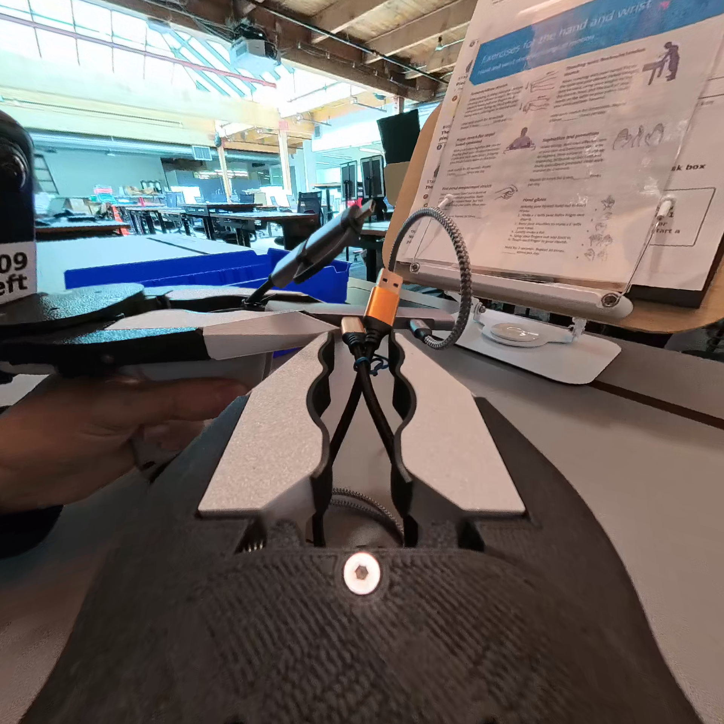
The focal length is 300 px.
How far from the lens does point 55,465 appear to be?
142 mm

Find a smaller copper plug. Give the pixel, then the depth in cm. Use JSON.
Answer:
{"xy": [352, 327], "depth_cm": 14.5}

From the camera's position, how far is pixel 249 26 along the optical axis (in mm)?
4024

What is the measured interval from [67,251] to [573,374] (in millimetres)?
1485

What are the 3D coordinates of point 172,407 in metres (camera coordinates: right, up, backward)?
(-0.094, -0.022, -0.151)

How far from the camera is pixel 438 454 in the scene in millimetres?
75

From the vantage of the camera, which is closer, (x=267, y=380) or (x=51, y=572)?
(x=267, y=380)

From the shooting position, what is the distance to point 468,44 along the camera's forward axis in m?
0.37

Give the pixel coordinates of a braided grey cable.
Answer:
[465, 275]

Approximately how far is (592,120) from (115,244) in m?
1.54

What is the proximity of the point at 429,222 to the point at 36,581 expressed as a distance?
17.18 inches

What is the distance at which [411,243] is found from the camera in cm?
37.4

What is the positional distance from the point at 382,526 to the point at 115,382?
0.16 metres

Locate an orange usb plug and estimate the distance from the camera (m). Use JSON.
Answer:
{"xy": [382, 301], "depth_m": 0.145}

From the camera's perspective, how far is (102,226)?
228.9cm

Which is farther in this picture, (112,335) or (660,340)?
(660,340)

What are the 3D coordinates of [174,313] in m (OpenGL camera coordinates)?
(-0.091, 0.023, -0.147)

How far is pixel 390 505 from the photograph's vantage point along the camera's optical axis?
7.85 inches

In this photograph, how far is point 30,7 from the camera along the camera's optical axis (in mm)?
3560

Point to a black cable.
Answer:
(366,376)

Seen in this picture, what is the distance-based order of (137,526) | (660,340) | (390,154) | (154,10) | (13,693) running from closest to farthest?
(137,526)
(13,693)
(660,340)
(390,154)
(154,10)
